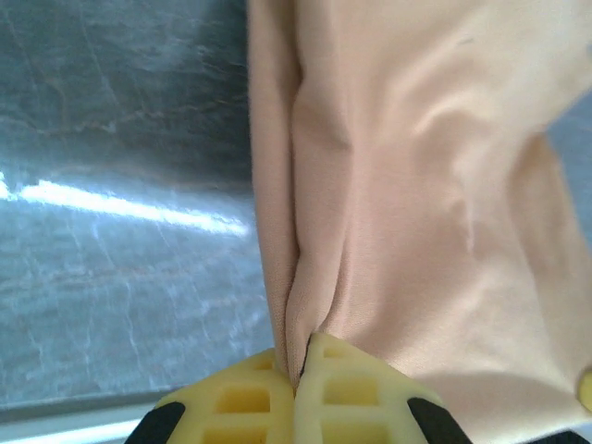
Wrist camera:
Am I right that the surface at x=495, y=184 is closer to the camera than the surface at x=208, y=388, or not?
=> no
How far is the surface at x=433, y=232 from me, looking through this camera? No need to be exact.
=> around 19cm
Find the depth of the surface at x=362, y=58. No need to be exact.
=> around 14cm
